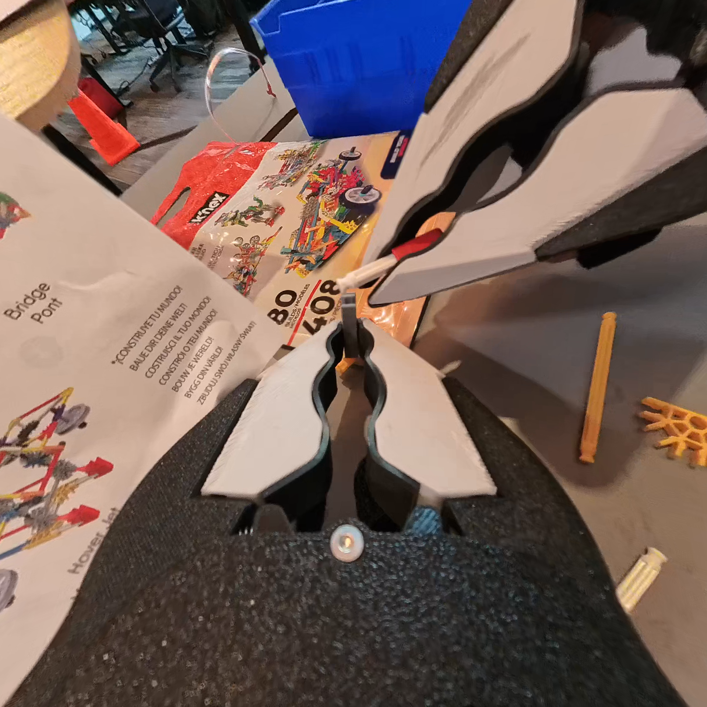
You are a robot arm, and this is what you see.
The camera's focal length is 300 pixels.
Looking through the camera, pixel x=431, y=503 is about 62 millimeters away.
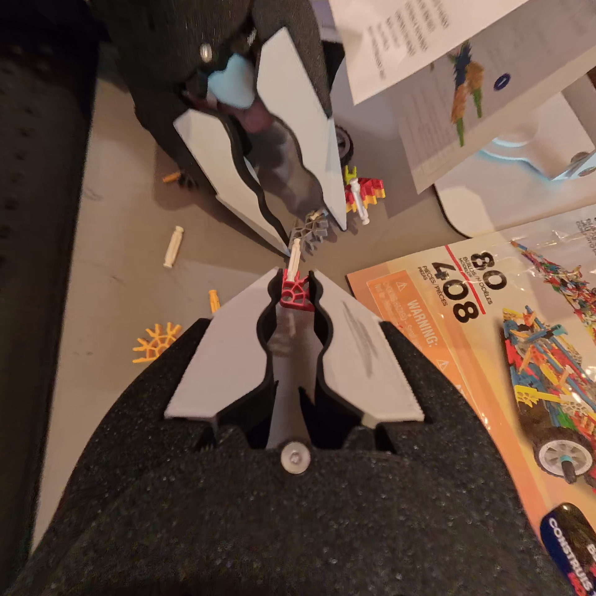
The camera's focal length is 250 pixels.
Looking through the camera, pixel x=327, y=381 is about 72 millimeters away.
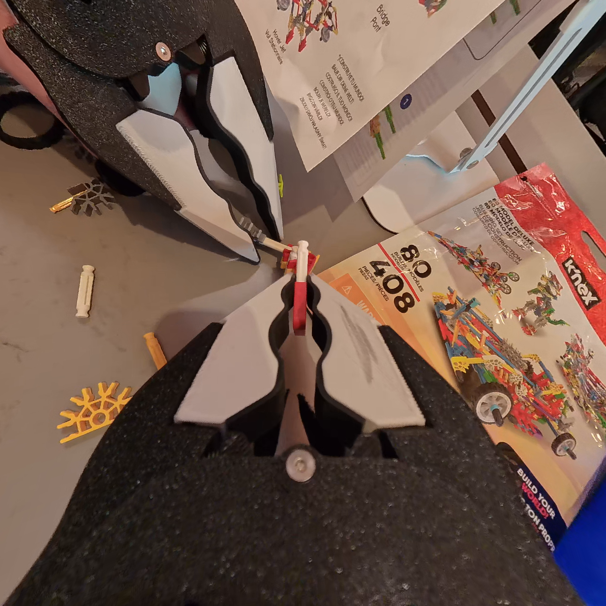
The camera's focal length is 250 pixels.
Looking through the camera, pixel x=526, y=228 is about 259 millimeters away.
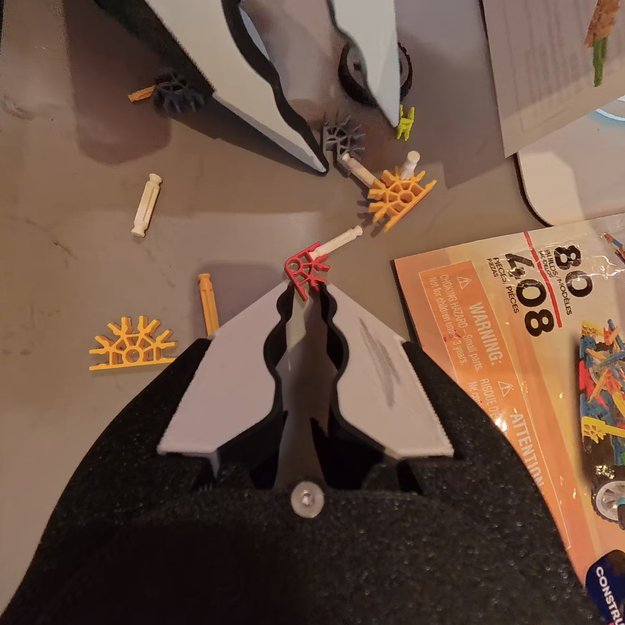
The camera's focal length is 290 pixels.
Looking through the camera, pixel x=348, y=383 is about 80 millimeters away.
